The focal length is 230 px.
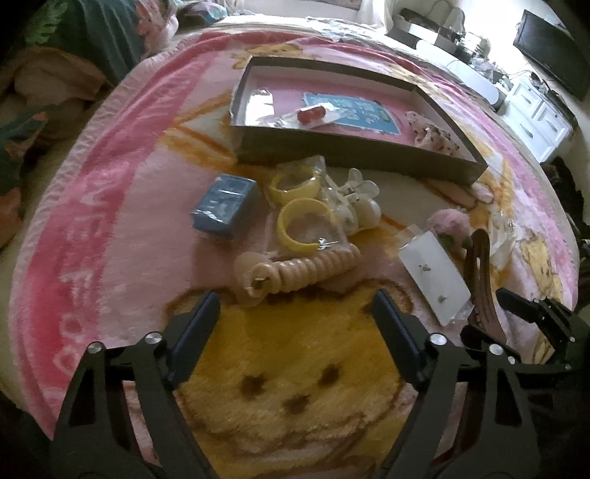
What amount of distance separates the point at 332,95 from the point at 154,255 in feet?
0.992

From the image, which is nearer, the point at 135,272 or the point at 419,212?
the point at 135,272

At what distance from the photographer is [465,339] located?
0.114 m

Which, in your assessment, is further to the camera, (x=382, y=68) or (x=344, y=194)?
(x=382, y=68)

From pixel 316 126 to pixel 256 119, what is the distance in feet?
0.220

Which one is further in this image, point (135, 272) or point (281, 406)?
point (135, 272)

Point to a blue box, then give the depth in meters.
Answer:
(225, 203), 0.135 meters

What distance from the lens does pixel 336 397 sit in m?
0.099

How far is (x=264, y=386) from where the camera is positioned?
0.327ft

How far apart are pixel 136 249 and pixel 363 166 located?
0.202 metres

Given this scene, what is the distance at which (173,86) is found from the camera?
0.895ft

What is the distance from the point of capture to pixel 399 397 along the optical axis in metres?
0.099

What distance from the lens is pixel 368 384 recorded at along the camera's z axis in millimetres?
104

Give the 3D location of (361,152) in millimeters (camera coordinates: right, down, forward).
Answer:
(58, -71, 183)

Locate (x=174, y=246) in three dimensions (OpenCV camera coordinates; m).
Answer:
(-0.081, 0.008, 0.139)

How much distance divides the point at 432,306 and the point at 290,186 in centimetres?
12.8

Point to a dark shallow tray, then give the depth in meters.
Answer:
(354, 151), 0.181 meters

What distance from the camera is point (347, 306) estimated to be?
13.1cm

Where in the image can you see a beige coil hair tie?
[306, 269]

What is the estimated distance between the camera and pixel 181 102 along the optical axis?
24.7cm
